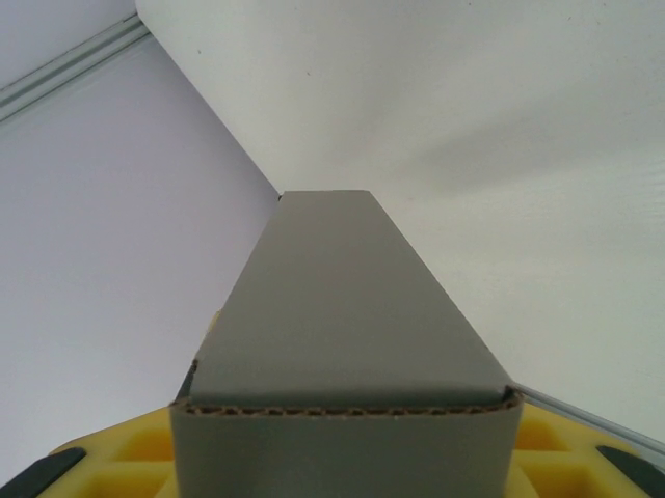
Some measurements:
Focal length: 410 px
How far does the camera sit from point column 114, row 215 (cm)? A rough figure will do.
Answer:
69cm.
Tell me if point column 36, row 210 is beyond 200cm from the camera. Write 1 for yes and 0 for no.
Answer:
0
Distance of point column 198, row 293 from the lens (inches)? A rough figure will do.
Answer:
29in.
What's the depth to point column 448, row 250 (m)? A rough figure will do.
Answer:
0.38m.
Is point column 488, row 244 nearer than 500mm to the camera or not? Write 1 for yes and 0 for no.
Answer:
1
